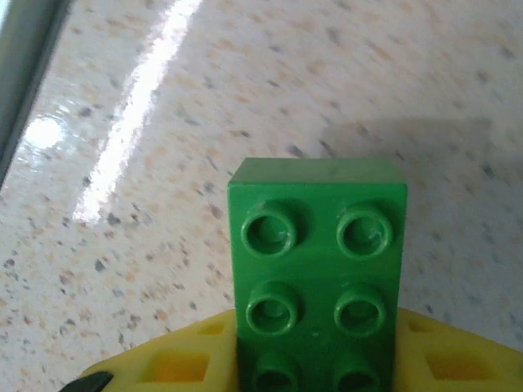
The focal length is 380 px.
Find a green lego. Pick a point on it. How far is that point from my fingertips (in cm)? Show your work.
Where the fingertips would meet: at (316, 329), depth ≈ 9.3 cm
Green lego: at (316, 225), depth ≈ 6.8 cm
Ahead = object depth − fingertip depth = 6.8 − 9.3 = -2.5 cm
Right of the fingertips ≈ 0.0 cm
Down from the fingertips ≈ -2.8 cm
Distance = √(ahead² + right² + down²) = √((-2.5)² + 0.0² + (-2.8)²) = 3.8 cm
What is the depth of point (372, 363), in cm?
7.5
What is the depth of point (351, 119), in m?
0.101
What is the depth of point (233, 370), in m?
0.063
